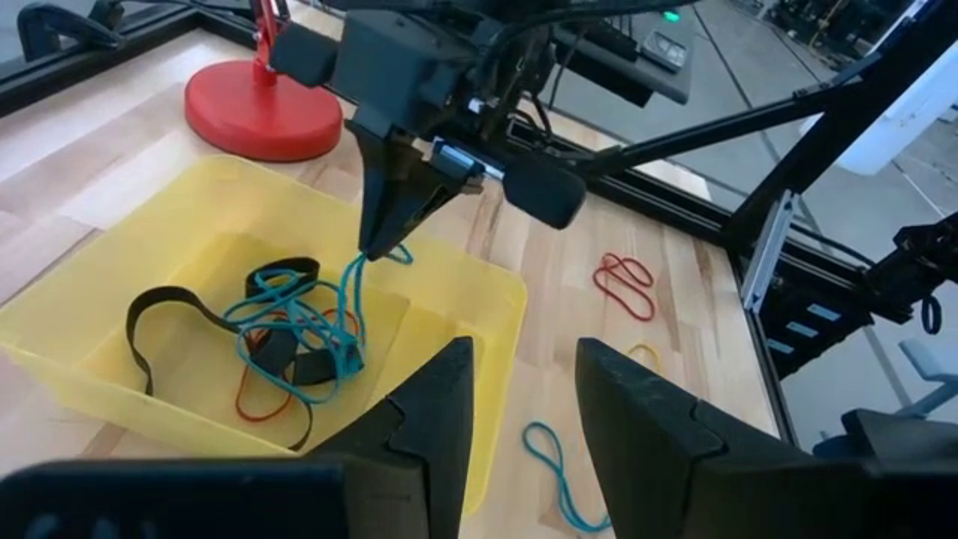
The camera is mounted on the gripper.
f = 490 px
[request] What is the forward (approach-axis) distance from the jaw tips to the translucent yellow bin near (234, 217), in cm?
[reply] 27.7 centimeters ahead.
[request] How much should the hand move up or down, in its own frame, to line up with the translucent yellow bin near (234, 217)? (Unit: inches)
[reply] You'd move 1.3 inches down.
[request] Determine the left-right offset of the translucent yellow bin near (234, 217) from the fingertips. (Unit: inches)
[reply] Approximately 8.2 inches left.
